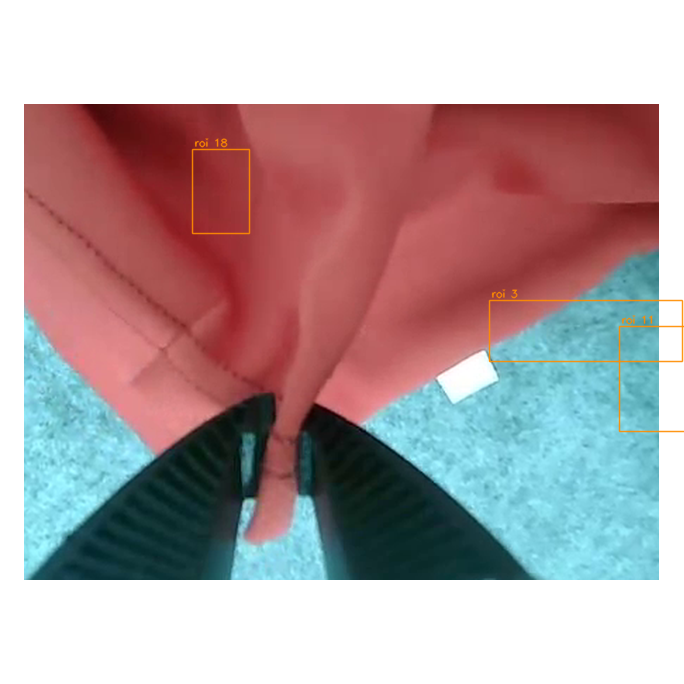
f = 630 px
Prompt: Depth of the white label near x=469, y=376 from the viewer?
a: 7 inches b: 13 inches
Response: a

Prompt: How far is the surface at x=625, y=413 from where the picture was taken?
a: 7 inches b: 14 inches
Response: a

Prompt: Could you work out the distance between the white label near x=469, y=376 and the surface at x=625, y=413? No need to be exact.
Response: 2 inches

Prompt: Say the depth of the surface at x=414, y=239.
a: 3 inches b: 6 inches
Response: b

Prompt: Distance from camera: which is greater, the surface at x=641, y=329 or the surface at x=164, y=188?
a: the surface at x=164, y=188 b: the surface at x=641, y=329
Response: b

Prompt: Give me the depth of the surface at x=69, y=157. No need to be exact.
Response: 5 inches

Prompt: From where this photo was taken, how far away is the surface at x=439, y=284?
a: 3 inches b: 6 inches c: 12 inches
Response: b

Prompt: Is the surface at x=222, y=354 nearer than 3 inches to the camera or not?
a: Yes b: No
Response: b

